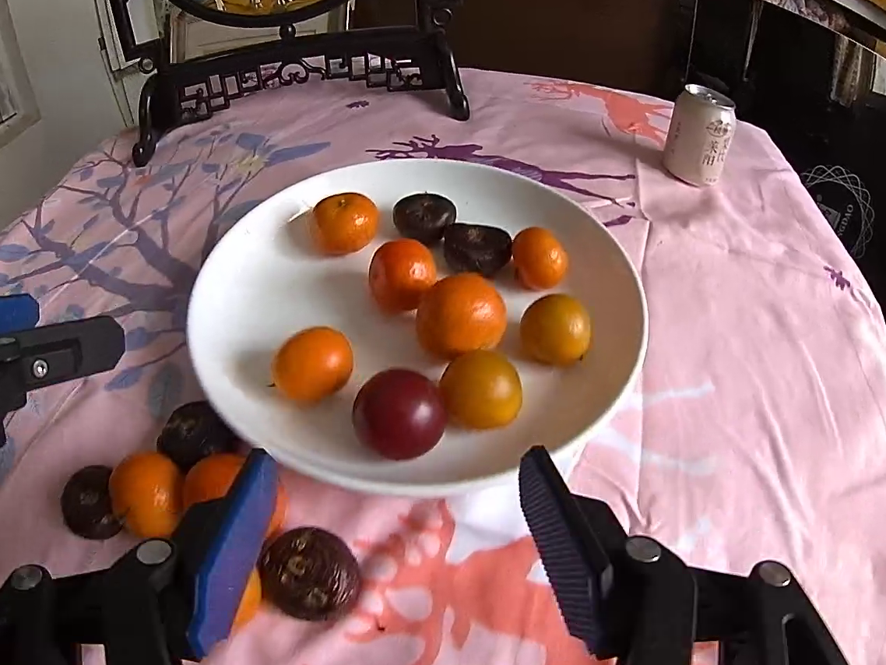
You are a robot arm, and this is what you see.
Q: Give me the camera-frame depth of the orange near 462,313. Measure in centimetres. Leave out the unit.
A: 22.0
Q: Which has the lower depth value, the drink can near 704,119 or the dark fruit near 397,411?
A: dark fruit
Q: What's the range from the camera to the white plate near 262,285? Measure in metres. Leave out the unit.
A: 0.292
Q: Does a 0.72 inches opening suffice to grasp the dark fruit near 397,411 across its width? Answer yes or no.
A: No.
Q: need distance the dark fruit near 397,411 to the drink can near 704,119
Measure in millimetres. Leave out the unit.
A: 385
